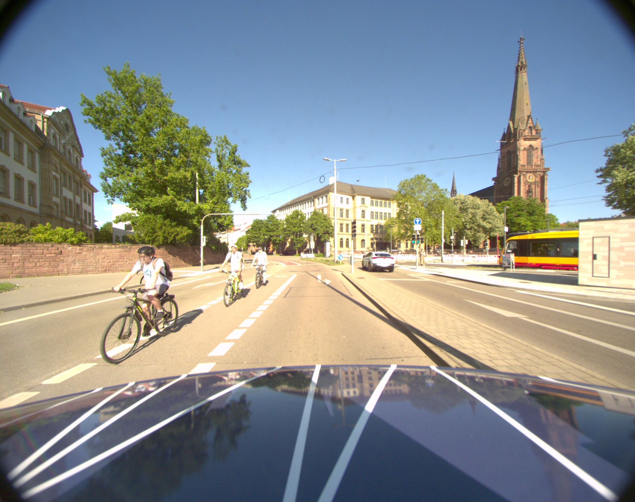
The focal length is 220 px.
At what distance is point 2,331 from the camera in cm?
539

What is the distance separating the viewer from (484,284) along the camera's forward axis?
11032 mm

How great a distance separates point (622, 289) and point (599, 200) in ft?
139

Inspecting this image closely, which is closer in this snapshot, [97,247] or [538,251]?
[97,247]

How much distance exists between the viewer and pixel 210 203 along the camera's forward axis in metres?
26.8

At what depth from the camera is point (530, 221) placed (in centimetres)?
6488

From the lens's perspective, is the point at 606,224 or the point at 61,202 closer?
the point at 606,224

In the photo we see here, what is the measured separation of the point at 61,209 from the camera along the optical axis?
32272mm

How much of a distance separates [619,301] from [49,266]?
28347mm

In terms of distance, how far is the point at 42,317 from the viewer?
6506 mm

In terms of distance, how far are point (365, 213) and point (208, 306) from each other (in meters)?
67.5

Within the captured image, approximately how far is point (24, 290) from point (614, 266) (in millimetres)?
25252

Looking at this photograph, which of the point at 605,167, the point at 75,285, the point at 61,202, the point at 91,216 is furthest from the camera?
the point at 91,216

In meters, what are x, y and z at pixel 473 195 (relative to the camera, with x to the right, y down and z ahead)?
(40.03, -14.86, 57.78)

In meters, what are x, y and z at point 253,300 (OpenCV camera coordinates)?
(-2.34, 1.68, 7.98)

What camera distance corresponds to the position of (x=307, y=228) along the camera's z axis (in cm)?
6032

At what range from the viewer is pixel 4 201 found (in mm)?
21880

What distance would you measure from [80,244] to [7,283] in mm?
4756

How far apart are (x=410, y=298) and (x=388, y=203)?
239ft

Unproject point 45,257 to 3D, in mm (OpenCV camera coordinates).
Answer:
(-17782, 288, 14518)

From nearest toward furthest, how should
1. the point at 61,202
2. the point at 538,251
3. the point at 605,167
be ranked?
the point at 538,251 → the point at 61,202 → the point at 605,167

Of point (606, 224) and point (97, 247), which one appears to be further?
point (97, 247)

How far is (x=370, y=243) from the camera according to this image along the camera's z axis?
234ft
